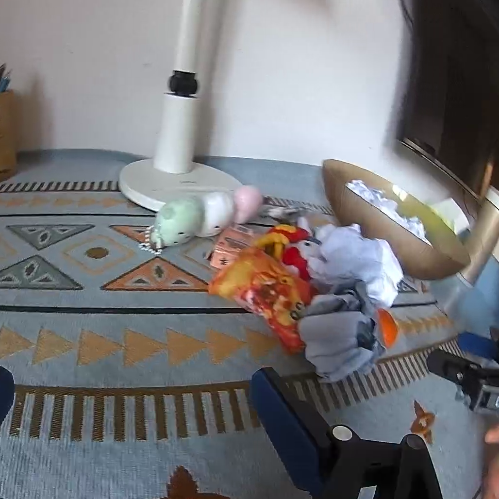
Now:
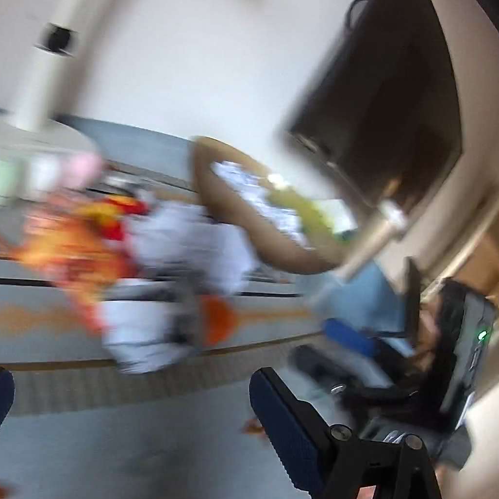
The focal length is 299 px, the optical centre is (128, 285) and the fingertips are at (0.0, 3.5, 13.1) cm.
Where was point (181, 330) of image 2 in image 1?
[369, 336]
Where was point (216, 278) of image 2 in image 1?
[377, 291]
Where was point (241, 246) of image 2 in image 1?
[391, 258]
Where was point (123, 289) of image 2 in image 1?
[320, 304]
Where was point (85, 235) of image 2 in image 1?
[273, 262]
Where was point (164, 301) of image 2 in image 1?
[355, 311]
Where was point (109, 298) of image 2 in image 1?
[310, 314]
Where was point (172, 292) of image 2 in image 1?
[358, 303]
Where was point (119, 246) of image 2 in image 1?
[298, 270]
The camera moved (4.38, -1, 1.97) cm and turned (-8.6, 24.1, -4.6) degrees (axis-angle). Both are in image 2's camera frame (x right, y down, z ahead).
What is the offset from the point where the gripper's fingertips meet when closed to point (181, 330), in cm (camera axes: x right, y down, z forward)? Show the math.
In image 1: (369, 336)
Lens distortion: too large to triangulate
Estimated depth ≈ 15.4 cm
Right of the camera = (x − centre x) × depth / focal length = (181 − 128) × 15.4 / 299 = 2.7 cm
Down from the camera = (y − centre y) × depth / focal length = (330 − 285) × 15.4 / 299 = 2.3 cm
From the fingertips = (right, down, depth) − fingertips = (2.7, 2.3, 15.4) − (0.0, 3.5, 13.1) = (2.7, -1.2, 2.3) cm
If I closed now, would that point be between the fingertips? no
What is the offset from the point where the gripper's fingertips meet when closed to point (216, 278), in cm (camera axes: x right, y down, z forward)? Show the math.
In image 1: (377, 291)
Lens distortion: too large to triangulate
Estimated depth ≈ 23.2 cm
Right of the camera ≈ 7.0 cm
Down from the camera ≈ -0.5 cm
From the fingertips = (right, down, depth) − fingertips = (7.0, -0.5, 23.2) − (0.0, 3.5, 13.1) = (7.0, -4.0, 10.1) cm
If I closed now, would that point be between the fingertips? no
